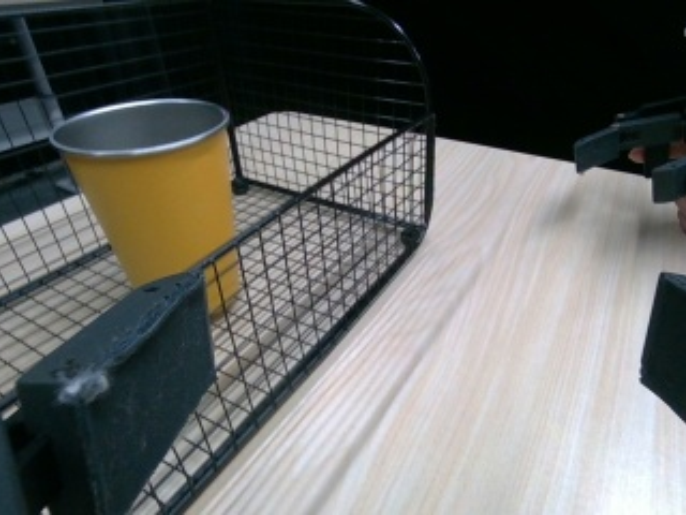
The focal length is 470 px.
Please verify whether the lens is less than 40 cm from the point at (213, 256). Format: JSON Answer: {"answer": true}
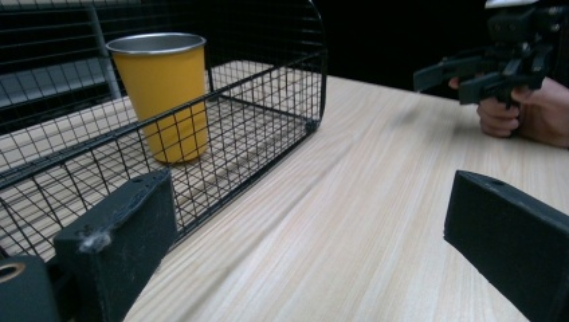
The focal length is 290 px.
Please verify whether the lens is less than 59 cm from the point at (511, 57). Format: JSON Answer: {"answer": true}
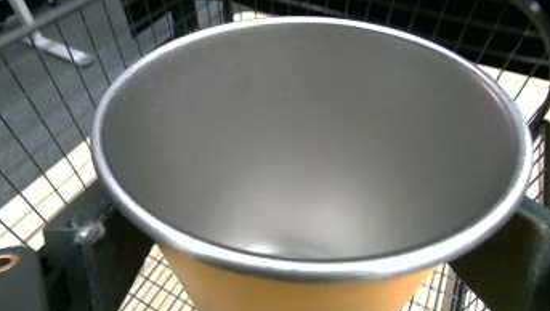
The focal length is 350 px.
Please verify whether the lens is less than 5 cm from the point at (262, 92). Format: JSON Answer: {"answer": false}
